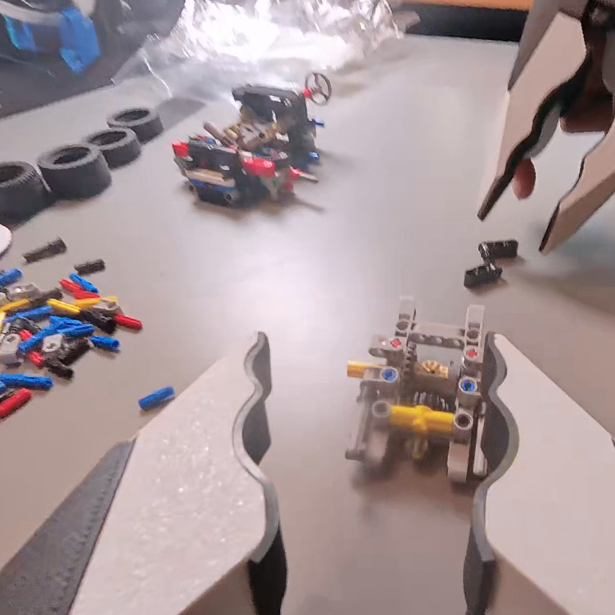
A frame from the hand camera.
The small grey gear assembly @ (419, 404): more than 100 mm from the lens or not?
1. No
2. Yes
2.
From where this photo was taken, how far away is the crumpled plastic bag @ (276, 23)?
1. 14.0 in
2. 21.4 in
2.
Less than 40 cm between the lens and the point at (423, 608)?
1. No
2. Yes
2.
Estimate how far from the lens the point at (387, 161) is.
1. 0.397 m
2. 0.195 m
1.
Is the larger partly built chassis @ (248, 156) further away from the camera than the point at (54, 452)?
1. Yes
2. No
1.
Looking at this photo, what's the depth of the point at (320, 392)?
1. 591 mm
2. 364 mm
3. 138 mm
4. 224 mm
4.
